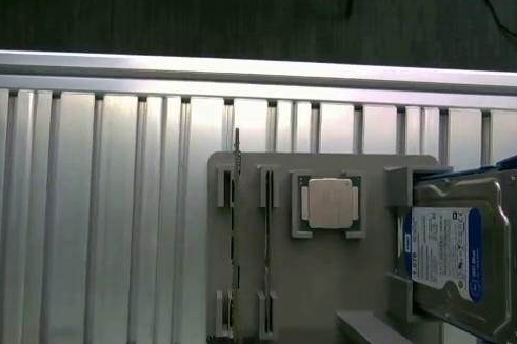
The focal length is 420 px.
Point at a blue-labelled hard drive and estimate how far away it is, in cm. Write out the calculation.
Pixel: (475, 256)
Edge pixels: (474, 170), (474, 335)
Size in the image = 335 - 170 = 165 px
True size ≈ 10.3 cm
Depth = focal length · true size / size in the image = 420 · 10.3 / 165 = 26.2 cm
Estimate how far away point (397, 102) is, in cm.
38.2
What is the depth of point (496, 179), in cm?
24.1
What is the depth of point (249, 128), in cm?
38.0
